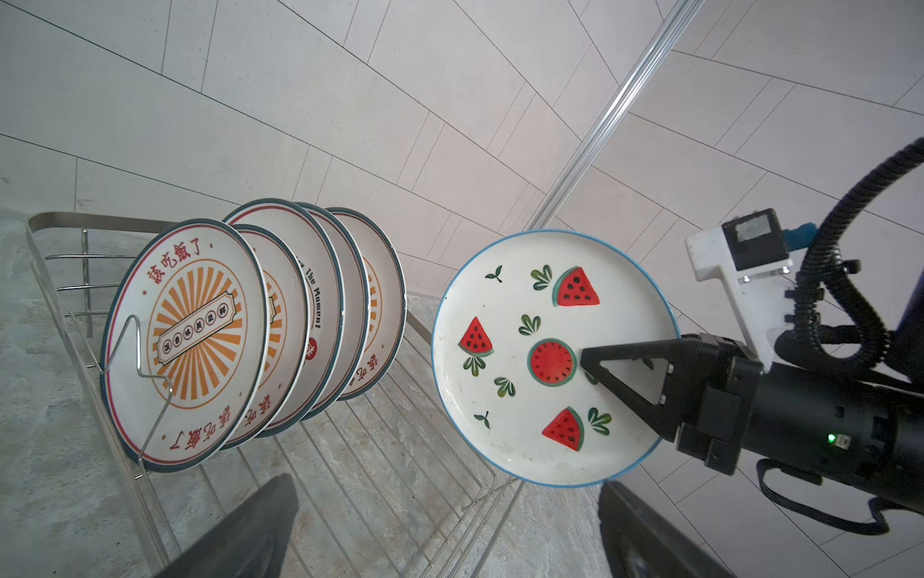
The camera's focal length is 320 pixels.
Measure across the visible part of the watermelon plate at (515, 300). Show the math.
Real size ≈ 20.6 cm
Edges: (528, 481), (575, 233)
Size in pixels = sqrt((575 - 528)^2 + (481 - 233)^2) = 252 px
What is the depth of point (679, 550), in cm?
6.6
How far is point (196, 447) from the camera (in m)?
0.23
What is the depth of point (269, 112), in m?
0.45
